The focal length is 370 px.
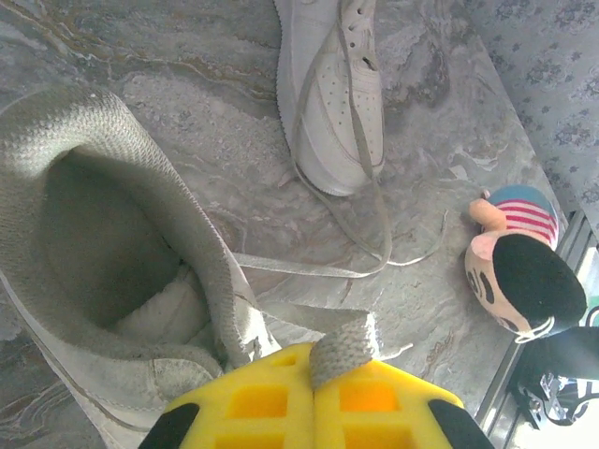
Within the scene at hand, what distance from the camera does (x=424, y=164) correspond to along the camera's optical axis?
0.406m

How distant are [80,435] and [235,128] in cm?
21.3

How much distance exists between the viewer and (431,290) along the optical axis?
0.369 metres

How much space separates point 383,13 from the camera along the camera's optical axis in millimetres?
423

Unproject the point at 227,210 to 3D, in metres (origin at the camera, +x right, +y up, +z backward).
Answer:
(-0.054, 0.011, -0.261)

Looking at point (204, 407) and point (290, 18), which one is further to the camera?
point (290, 18)

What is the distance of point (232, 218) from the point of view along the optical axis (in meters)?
0.262

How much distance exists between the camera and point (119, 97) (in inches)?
9.23

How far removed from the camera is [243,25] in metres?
0.303

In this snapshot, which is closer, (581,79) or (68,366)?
(68,366)

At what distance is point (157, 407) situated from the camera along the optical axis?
4.46 inches

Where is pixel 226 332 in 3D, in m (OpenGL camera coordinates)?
(-0.026, -0.036, -0.123)

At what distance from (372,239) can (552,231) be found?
0.217m

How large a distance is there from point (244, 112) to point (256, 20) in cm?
9.2

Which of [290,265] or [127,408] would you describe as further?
[290,265]

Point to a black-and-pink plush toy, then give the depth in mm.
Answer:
(524, 271), 343 mm

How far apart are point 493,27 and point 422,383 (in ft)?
2.341

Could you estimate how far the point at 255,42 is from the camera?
307 millimetres
